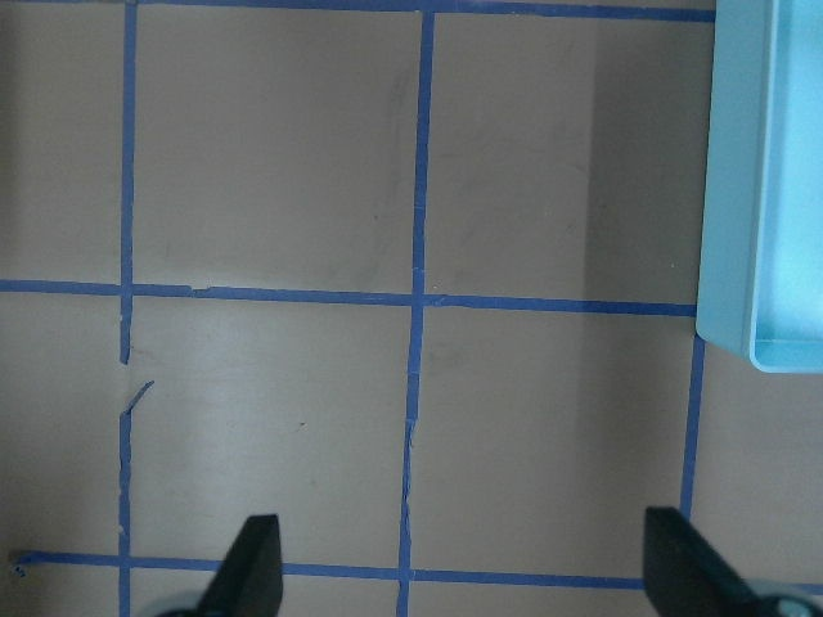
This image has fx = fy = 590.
L/R offset to the turquoise bin at (773, 67) from the tips?
Answer:
right: 22 cm
The turquoise bin at (773, 67): how far above or below the gripper axis, as the wrist camera sees it?
Answer:
up: 20 cm
how far forward along the approach axis is the turquoise bin at (773, 67) relative to the finger tips
Answer:
about 25 cm
